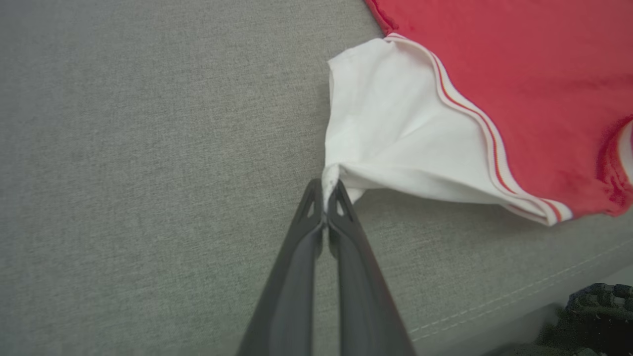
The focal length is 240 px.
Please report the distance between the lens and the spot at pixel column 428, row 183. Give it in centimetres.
12.8 centimetres
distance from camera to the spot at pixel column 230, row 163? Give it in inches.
5.9 inches
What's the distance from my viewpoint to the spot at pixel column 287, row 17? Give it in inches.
7.9 inches
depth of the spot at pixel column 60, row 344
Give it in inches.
4.5 inches
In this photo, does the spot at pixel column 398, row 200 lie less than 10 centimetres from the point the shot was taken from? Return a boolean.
false
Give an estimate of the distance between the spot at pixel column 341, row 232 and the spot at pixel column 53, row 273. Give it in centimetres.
16.3 centimetres
